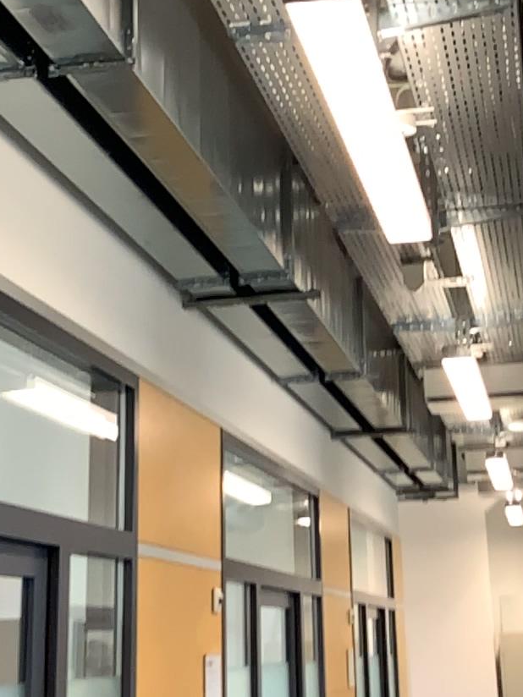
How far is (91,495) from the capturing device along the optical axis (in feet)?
13.7

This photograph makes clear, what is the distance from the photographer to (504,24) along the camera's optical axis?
130 inches

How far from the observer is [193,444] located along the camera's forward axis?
4.75 metres

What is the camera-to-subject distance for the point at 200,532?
4.65m

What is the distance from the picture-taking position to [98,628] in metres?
3.59

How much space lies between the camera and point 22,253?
3.30 meters

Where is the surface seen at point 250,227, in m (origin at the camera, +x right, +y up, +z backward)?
(-0.04, 0.43, -4.84)

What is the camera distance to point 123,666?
13.7 feet

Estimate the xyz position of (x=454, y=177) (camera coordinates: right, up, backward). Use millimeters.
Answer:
(603, 536, -4180)

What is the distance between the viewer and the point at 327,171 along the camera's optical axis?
4.42 m

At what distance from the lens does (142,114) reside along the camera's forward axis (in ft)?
10.7
